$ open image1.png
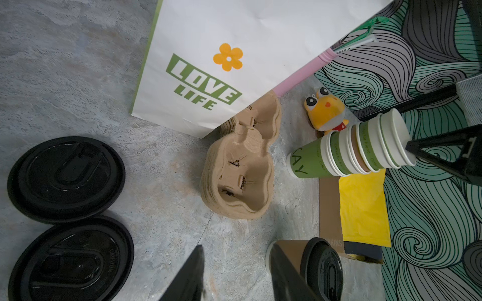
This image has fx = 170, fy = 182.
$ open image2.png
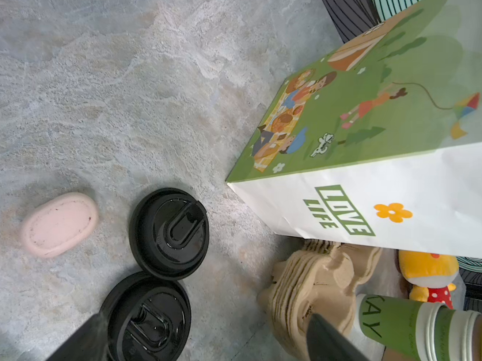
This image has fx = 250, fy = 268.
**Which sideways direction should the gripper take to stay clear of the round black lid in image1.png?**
Left

